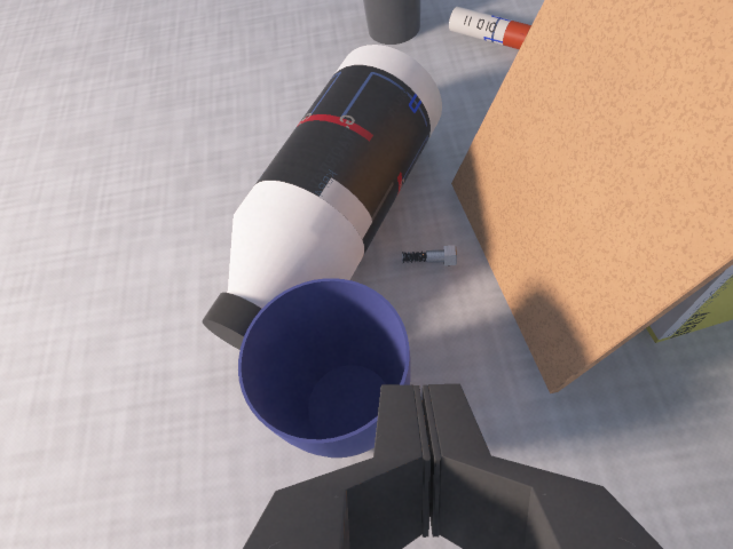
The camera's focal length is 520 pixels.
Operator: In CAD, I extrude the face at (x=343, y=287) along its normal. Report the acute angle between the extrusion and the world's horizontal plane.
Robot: roughly 1°
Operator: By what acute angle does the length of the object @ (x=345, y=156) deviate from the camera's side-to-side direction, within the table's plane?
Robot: roughly 64°
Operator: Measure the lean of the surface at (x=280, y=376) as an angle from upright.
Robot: roughly 10°
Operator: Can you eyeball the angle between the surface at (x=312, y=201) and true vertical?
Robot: roughly 68°
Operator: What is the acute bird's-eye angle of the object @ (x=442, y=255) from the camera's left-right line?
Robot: roughly 2°
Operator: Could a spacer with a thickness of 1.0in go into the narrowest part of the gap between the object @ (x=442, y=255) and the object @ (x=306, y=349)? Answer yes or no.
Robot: yes
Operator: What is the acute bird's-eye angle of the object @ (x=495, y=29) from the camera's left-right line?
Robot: roughly 32°
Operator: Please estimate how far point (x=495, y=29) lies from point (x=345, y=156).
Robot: roughly 6.3in
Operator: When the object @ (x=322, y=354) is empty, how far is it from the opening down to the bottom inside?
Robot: roughly 2.3in
